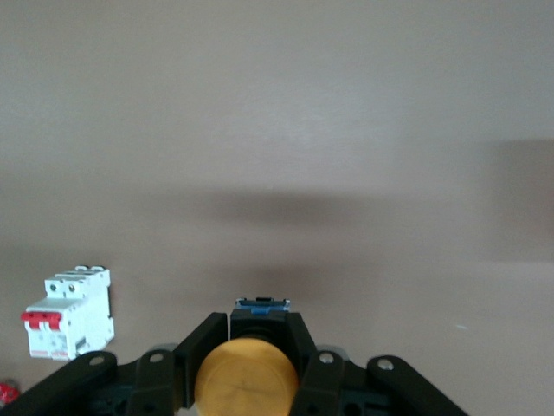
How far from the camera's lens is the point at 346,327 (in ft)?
1.08

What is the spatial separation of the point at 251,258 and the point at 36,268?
0.732ft

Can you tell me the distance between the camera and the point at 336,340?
330mm

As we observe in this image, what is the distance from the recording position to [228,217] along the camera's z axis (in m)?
0.32

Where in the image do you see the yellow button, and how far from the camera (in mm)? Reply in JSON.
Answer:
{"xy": [247, 377], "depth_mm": 123}

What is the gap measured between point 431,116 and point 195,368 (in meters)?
0.28

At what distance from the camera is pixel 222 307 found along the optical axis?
333 mm

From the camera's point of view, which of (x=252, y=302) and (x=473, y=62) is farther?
(x=473, y=62)

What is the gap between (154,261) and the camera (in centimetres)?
33.1

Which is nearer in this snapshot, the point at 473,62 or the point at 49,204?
the point at 473,62

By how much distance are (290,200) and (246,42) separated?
0.484 feet

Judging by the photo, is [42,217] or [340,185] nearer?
[340,185]

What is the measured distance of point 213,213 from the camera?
1.053 feet

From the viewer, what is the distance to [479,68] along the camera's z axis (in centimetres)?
28.8

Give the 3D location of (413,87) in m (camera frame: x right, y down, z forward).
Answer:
(0.118, -0.108, 0.294)

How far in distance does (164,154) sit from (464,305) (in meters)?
0.32

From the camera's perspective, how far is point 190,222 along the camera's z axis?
0.32 metres

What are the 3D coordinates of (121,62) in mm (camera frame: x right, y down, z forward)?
(-146, -135, 307)
